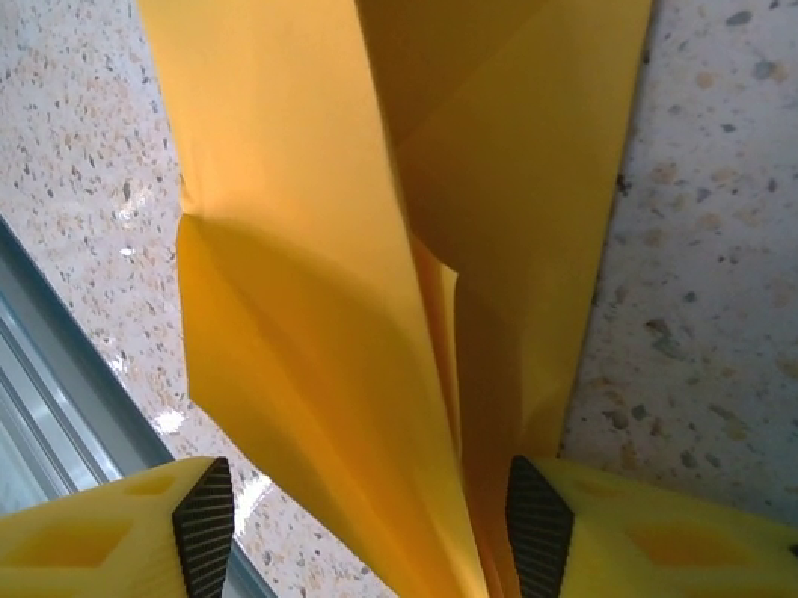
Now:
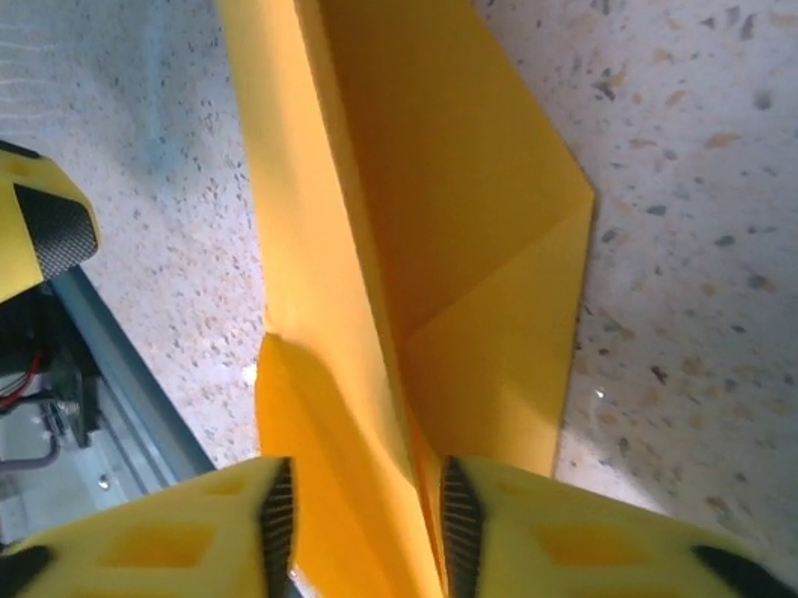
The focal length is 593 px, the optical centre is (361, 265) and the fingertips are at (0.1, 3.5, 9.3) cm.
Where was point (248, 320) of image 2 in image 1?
[120, 137]
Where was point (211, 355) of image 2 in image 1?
[71, 182]
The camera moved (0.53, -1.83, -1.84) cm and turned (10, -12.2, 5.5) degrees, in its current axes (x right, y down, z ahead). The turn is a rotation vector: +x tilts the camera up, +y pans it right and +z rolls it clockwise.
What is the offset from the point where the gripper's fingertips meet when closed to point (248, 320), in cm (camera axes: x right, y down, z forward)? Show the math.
In image 1: (120, 137)
Lens distortion: small
Without the rotation = (120, 137) rotated by (-10, 12.2, -5.5) degrees = (255, 263)
Parallax in y = 263 - 320 = -57 px
Pixels from centre = 263 - 265 = -2 px
Depth = (focal length · move down - pixels from centre · move ahead) / parallax = (593 · (-1.83) - (-2) · (-1.84)) / (-57) = (-1085.19 - 3.68) / (-57) = -1088.87 / (-57) = 19.1 cm
Right of the camera = (x - centre x) · depth / focal length = (248 - 361) · 19.1 / 593 = -3.6 cm
Down from the camera = (y - centre y) · depth / focal length = (320 - 265) · 19.1 / 593 = 1.8 cm
Offset = (right, down, depth) - fingertips = (-3.6, 1.8, 19.1) - (0.1, 3.5, 9.3) = (-3.7, -1.7, 9.8) cm
Between the fingers? no
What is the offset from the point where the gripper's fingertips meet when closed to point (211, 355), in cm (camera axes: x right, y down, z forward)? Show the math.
In image 1: (71, 182)
Lens distortion: small
Without the rotation = (71, 182) rotated by (-10, 12.2, -5.5) degrees = (215, 309)
Parallax in y = 309 - 355 = -46 px
Pixels from centre = 309 - 265 = 44 px
Depth = (focal length · move down - pixels from centre · move ahead) / parallax = (593 · (-1.83) - 44 · (-1.84)) / (-46) = (-1085.19 - (-80.96)) / (-46) = -1004.23 / (-46) = 21.8 cm
Right of the camera = (x - centre x) · depth / focal length = (211 - 361) · 21.8 / 593 = -5.5 cm
Down from the camera = (y - centre y) · depth / focal length = (355 - 265) · 21.8 / 593 = 3.3 cm
Offset = (right, down, depth) - fingertips = (-5.5, 3.3, 21.8) - (0.1, 3.5, 9.3) = (-5.6, -0.2, 12.5) cm
Between the fingers? no
